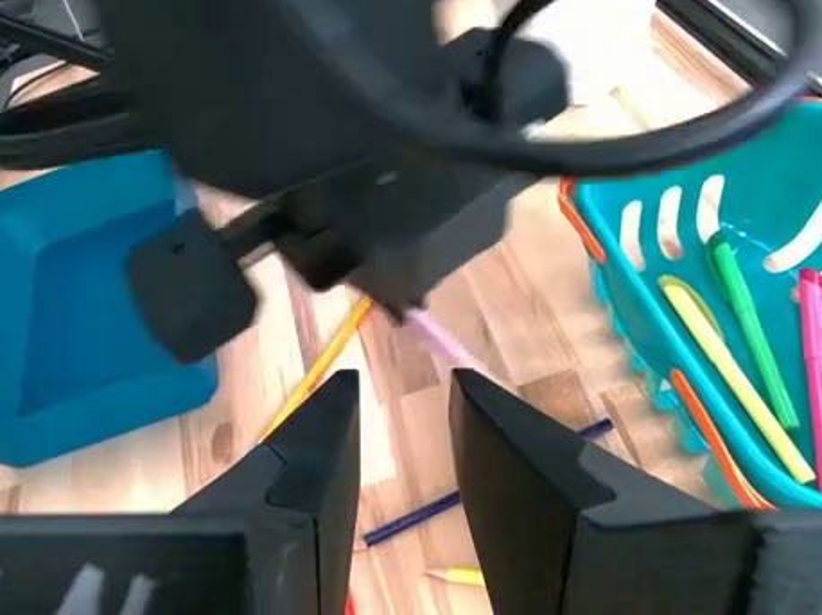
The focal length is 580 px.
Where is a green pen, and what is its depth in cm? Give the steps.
Location: (725, 268)
Edges: (712, 235), (793, 427)
Size in the image = sqrt((793 - 712)**2 + (427 - 235)**2) = 208 px
True size ~ 13.0 cm
Depth = focal length * true size / size in the image = 580 * 13.0 / 208 = 36.2 cm
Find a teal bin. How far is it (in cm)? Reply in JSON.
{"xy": [60, 379], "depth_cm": 46.9}
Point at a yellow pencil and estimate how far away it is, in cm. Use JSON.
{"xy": [677, 293], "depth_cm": 37.5}
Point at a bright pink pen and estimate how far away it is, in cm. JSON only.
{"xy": [817, 293], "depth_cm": 34.6}
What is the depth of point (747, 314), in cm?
35.6
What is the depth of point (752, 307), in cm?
35.7
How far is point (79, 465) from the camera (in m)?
0.42
